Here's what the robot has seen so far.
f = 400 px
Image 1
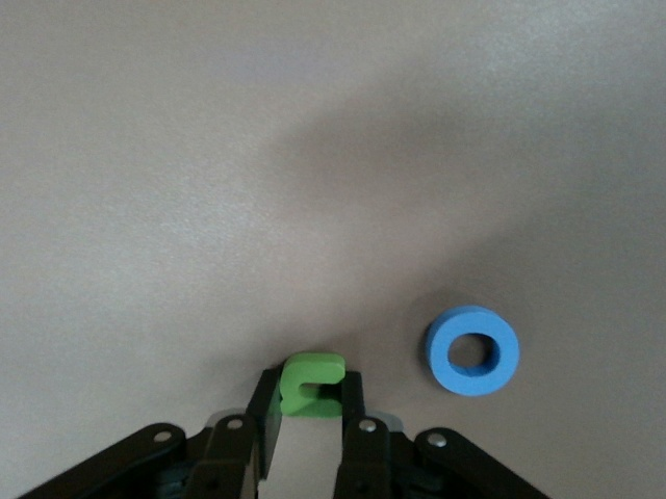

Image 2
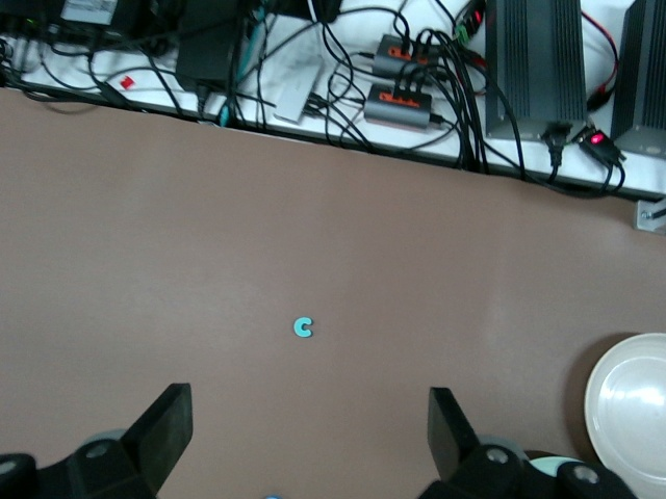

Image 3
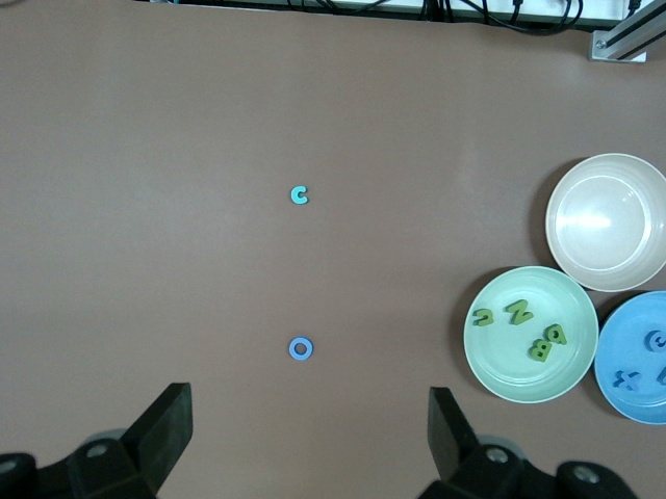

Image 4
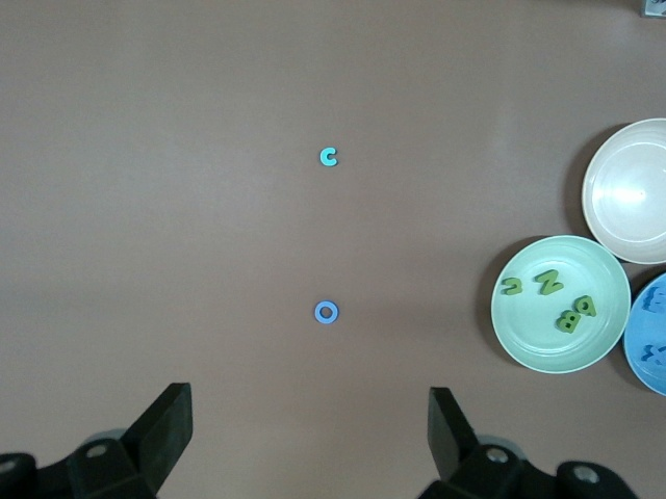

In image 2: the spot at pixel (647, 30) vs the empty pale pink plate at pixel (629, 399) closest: The empty pale pink plate at pixel (629, 399)
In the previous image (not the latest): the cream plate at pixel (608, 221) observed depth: 590 mm
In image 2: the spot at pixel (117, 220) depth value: 558 mm
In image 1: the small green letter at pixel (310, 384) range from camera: 155 mm
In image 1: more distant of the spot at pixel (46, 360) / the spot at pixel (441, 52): The spot at pixel (46, 360)
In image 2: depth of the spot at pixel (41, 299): 534 mm
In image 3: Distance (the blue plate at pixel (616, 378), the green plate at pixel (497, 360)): 185 mm
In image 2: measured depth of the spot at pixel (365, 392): 502 mm
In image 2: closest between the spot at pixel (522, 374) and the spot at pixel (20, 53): The spot at pixel (522, 374)
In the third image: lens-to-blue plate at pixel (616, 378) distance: 597 mm
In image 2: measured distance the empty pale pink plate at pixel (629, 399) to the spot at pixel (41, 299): 764 mm
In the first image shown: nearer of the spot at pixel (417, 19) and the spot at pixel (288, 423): The spot at pixel (417, 19)
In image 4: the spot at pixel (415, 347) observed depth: 591 mm
